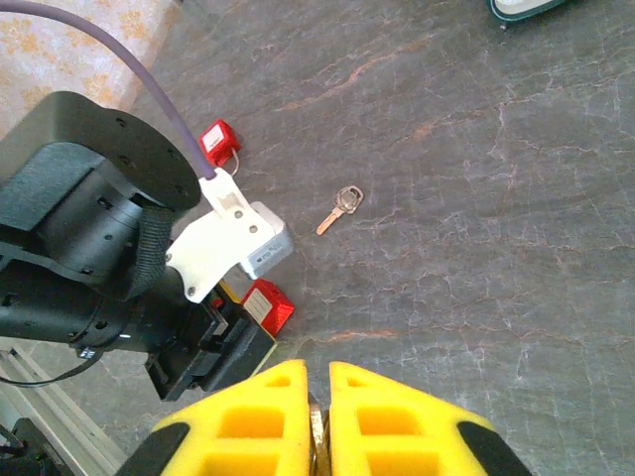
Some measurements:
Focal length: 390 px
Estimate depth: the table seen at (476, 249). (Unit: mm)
Approximately 265 mm.
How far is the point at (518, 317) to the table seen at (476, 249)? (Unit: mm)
Approximately 52 mm.
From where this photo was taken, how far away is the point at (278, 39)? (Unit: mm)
Approximately 489 mm.
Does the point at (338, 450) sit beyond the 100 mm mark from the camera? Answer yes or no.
No.
